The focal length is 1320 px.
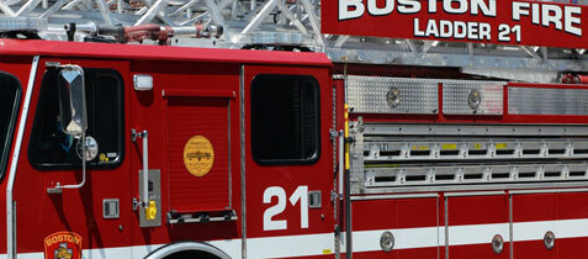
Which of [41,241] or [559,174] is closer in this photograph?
[41,241]

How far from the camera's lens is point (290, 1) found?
12434mm

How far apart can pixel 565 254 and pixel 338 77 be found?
2824mm

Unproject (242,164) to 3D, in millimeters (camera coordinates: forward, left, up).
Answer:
(8889, 348, -236)

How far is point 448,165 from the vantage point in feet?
33.3

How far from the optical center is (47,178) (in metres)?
7.94

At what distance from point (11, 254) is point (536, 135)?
484cm

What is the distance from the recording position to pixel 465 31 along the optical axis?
11116mm

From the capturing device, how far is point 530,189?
35.3ft

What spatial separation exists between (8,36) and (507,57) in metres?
5.07

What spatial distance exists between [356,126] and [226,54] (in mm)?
1181

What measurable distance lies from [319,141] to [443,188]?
127 cm

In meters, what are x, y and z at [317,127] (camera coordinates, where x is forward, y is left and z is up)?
(9.32, -0.16, 0.01)

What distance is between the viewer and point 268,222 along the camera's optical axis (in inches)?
354

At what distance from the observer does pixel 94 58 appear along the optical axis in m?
8.25

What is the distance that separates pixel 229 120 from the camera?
8880 millimetres

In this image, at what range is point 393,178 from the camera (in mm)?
9762

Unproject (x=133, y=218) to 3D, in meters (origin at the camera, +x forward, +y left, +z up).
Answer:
(8.32, 1.01, -0.57)

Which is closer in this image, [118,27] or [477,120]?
[118,27]

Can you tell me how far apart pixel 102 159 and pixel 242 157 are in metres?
1.09
